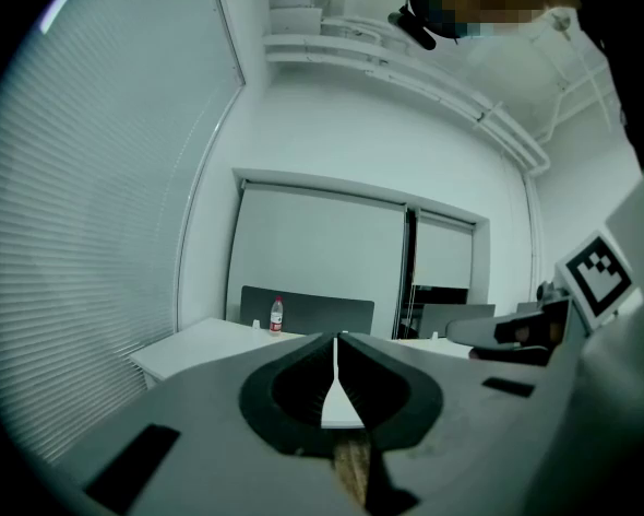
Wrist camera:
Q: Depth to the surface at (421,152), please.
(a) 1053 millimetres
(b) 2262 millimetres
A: (a)
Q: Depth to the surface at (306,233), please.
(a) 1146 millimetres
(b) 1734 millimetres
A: (a)
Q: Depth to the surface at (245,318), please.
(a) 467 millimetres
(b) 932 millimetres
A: (b)
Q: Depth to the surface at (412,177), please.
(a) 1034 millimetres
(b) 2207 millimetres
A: (a)
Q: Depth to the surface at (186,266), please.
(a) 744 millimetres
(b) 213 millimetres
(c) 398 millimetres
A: (a)
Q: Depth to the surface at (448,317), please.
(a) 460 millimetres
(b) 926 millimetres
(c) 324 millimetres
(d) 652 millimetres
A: (b)
